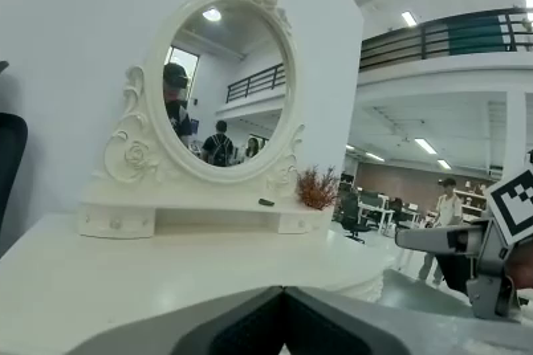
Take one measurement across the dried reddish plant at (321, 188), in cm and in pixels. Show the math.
True size ≈ 17.3 cm
Endpoints: (297, 188), (337, 188)
Size in the image = 337 - 297 = 40 px
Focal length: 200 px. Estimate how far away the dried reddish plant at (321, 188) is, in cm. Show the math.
Distance from the camera = focal length * true size / size in the image = 200 * 17.3 / 40 = 86.5 cm
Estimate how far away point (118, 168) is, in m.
0.45
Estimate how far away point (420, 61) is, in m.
2.07
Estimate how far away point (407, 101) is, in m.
2.61
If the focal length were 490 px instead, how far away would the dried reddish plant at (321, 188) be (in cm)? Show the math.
Distance from the camera = focal length * true size / size in the image = 490 * 17.3 / 40 = 211.9 cm
